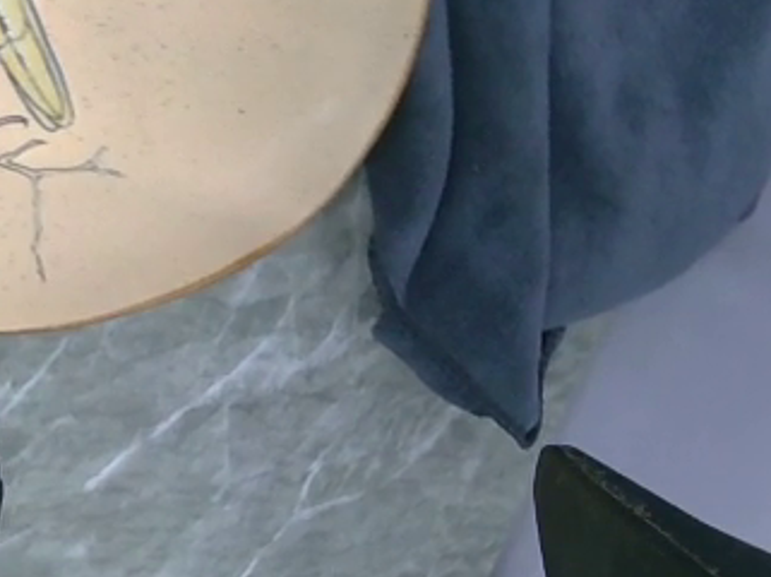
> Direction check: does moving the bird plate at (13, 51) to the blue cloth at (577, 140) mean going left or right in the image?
right
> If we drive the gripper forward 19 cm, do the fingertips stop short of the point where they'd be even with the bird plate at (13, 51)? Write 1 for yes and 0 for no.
0
